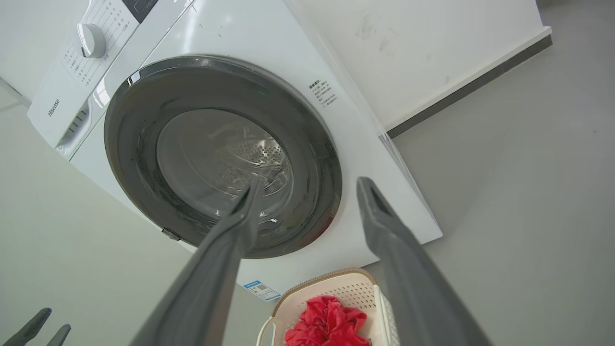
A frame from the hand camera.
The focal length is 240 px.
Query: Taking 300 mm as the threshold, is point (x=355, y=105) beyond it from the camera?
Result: yes
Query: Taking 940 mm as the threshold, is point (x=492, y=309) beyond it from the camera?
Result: no
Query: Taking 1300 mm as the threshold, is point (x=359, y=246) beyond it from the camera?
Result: no
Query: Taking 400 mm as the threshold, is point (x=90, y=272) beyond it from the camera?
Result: yes
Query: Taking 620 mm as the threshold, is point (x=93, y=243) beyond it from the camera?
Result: yes
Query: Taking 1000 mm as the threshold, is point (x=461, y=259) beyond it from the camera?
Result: no
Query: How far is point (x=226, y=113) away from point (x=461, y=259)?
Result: 627 mm
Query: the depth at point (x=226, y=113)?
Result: 467 mm
